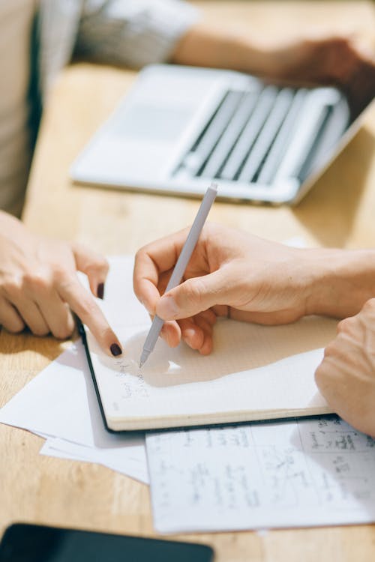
As the crow flies, the gray pen at (180, 266) to the laptop keyboard at (260, 136) is 26.5 cm.
The longest side of the gray pen at (180, 266) is approximately 13.2 cm.
